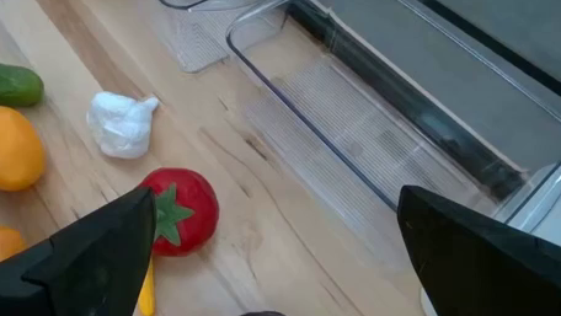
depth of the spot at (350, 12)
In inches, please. 16.2 in.
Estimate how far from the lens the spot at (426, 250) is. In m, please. 0.097 m.
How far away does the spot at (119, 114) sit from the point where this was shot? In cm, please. 31.5 cm.
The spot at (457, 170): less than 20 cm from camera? No.
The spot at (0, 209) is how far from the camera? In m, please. 0.312 m.
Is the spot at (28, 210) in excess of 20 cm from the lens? Yes.
